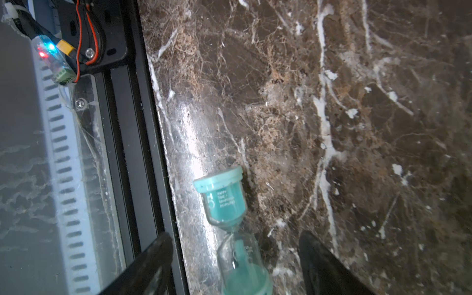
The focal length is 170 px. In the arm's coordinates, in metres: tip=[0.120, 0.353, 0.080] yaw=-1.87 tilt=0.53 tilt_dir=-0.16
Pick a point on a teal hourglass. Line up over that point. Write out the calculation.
Teal hourglass: pixel (224, 201)
Spot straight below the gripper: (239, 217)
Offset right in the image: about -0.011 m
Offset up in the image: about 0.013 m
Image right, in the arm's axes = (cos(yaw), sin(yaw)) = (cos(-1.87), sin(-1.87)) = (-0.295, -0.956)
Image up, in the arm's axes = (-sin(yaw), cos(yaw)) = (0.956, -0.295)
Move = offset right * image right + offset up * image up = -0.011 * (-0.295, -0.956) + 0.013 * (0.956, -0.295) = (0.016, 0.007) m
Target = tip + move = (0.120, 0.353) + (0.016, 0.007) = (0.136, 0.360) m
Length of the move = sqrt(0.016^2 + 0.007^2) = 0.017 m
Lined up already (within 0.02 m)? 0.017 < 0.02, so yes
